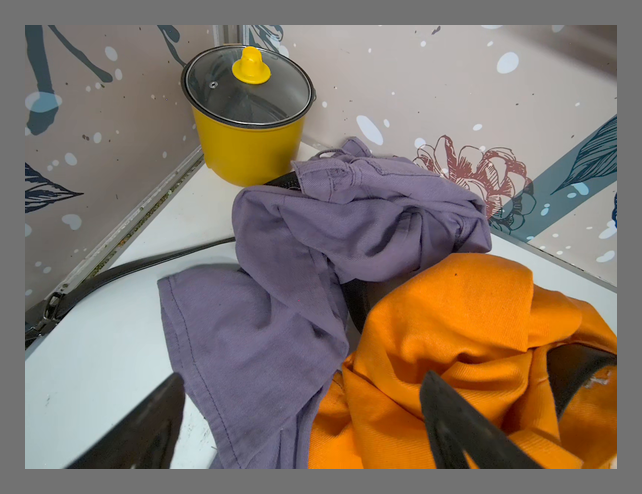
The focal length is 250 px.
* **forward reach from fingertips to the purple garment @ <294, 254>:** 190 millimeters
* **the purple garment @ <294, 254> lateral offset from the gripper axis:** 8 millimeters to the left
